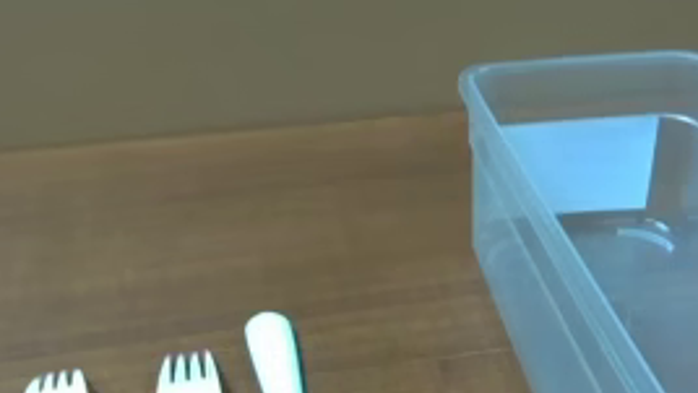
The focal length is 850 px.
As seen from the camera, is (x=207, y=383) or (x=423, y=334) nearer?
(x=207, y=383)

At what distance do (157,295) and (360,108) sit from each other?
0.255 m

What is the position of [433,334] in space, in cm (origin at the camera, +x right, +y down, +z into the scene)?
(4.0, 6.7, 40.6)

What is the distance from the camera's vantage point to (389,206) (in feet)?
1.704

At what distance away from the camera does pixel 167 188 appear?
21.74 inches

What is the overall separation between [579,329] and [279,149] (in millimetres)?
348

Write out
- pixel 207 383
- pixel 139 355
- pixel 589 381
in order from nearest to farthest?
pixel 589 381, pixel 207 383, pixel 139 355

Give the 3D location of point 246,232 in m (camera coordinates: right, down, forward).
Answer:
(-0.061, 0.022, 0.497)

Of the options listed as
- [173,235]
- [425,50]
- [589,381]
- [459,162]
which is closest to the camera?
[589,381]

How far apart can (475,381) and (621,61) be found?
18.3 centimetres

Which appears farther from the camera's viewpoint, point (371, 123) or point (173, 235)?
point (371, 123)

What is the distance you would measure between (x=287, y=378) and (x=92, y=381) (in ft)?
0.300

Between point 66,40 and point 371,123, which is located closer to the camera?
point 66,40

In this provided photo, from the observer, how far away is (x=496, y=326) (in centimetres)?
41.0

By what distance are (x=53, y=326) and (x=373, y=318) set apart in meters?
0.163

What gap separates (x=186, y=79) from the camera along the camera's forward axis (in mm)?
609

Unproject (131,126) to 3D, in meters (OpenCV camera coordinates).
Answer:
(-0.161, -0.051, 0.621)

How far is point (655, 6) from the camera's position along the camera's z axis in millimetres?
631

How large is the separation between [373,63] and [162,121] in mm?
160

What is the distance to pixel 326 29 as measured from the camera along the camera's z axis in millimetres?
606

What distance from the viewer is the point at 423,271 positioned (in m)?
0.454

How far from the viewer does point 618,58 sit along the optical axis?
43.9cm

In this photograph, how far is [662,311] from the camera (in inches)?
16.36
